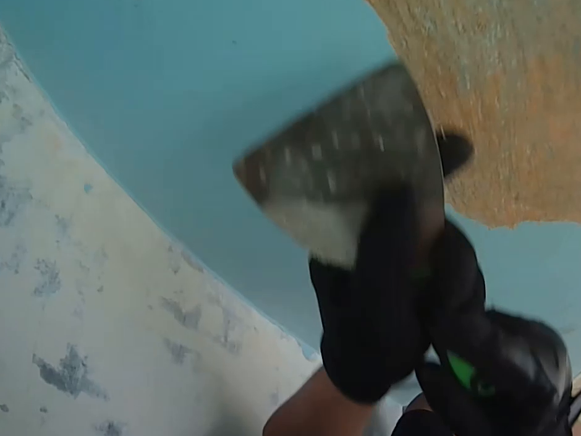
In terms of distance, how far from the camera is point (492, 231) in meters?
0.294

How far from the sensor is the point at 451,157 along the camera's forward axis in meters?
0.170

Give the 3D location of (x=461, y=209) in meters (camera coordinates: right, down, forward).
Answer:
(0.132, -0.007, 0.275)

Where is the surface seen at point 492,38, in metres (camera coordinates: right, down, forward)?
(0.098, -0.094, 0.160)

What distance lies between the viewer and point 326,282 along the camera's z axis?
0.667 feet

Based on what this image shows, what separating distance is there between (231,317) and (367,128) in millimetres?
347

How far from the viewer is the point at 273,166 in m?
0.190

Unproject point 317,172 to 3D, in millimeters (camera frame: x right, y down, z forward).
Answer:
(13, -22, 186)

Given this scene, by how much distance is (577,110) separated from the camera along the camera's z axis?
177mm

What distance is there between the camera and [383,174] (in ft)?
0.584

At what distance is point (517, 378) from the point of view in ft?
0.541

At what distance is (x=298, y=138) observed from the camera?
18.3 cm

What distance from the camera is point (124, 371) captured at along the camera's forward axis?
293 millimetres
